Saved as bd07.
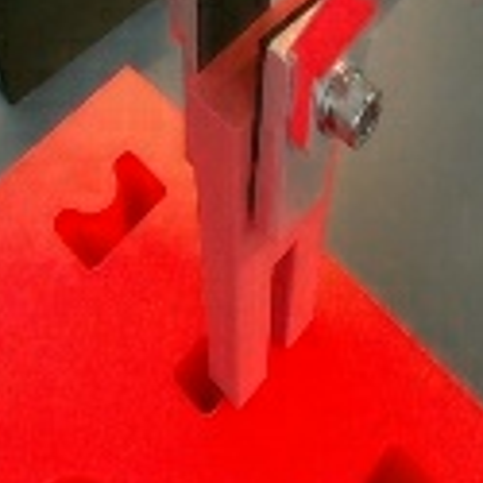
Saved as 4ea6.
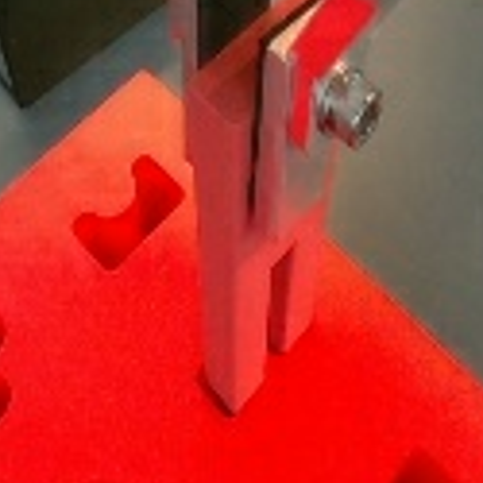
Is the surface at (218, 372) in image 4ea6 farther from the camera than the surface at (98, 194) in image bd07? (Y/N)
N
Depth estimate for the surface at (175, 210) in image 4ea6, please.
roughly 24 cm
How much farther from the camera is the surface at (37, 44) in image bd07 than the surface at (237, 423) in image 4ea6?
13 cm
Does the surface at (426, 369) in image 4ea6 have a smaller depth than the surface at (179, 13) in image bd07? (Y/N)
N
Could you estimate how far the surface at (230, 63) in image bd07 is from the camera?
roughly 13 cm
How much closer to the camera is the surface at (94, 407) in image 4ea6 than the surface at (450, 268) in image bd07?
9 cm
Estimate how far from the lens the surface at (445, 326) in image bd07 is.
roughly 28 cm
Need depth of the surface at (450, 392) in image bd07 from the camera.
roughly 21 cm
